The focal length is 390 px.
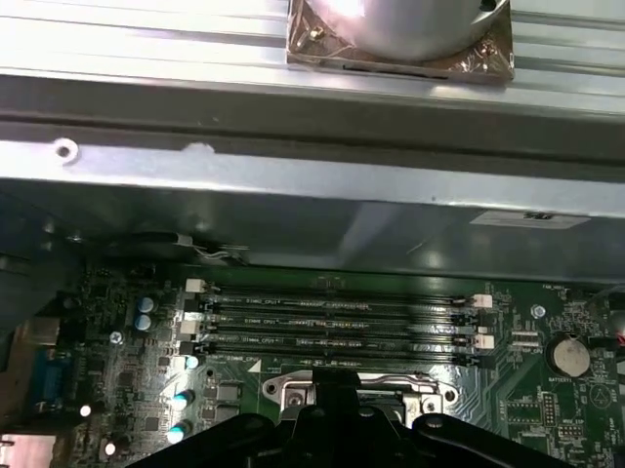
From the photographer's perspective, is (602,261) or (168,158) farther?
(602,261)

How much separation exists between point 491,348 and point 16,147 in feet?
0.676

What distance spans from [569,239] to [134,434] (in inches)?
8.44

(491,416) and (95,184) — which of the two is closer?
(95,184)

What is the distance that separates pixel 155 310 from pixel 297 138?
0.555 ft

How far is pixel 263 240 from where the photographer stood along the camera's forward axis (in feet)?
0.552

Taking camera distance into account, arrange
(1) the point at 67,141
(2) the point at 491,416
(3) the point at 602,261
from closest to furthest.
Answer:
(1) the point at 67,141, (3) the point at 602,261, (2) the point at 491,416

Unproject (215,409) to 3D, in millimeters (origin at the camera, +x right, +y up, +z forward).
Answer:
(-49, -87, 197)

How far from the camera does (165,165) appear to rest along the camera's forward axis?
0.067 metres

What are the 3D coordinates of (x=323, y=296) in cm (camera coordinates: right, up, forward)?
(0.7, -3.1, 21.3)

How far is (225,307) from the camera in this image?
0.679 ft

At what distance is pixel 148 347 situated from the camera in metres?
0.204

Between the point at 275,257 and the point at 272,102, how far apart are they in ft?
0.441

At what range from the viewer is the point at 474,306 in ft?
0.666

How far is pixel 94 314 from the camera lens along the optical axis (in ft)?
0.676

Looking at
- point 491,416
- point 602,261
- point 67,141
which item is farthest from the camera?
point 491,416

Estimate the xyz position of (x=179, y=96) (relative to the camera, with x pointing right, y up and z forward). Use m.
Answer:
(-0.023, 0.025, 0.068)

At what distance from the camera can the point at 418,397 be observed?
200mm

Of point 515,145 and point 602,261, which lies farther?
point 602,261

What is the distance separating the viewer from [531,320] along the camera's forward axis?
0.218 m

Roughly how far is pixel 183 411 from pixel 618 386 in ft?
0.779

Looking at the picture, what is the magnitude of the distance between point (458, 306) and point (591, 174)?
152mm

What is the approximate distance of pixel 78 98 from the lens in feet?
0.219
